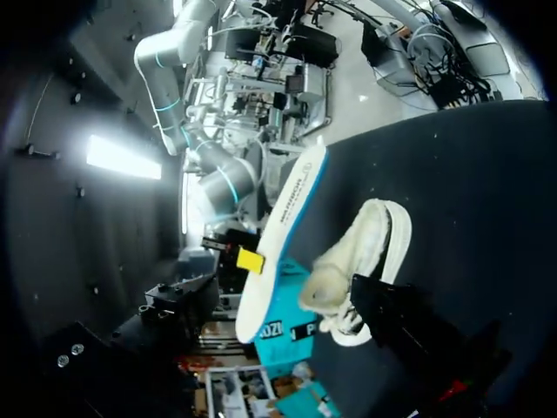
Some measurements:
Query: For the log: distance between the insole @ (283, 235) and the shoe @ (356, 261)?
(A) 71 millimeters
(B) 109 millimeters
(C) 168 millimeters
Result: (C) 168 millimeters
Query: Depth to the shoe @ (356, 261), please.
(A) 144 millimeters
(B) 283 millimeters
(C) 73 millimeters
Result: (B) 283 millimeters
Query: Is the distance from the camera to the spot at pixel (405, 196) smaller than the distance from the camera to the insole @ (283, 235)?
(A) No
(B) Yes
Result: (A) No
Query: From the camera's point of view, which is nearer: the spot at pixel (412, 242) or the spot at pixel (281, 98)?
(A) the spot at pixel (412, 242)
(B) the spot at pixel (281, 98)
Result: (A) the spot at pixel (412, 242)
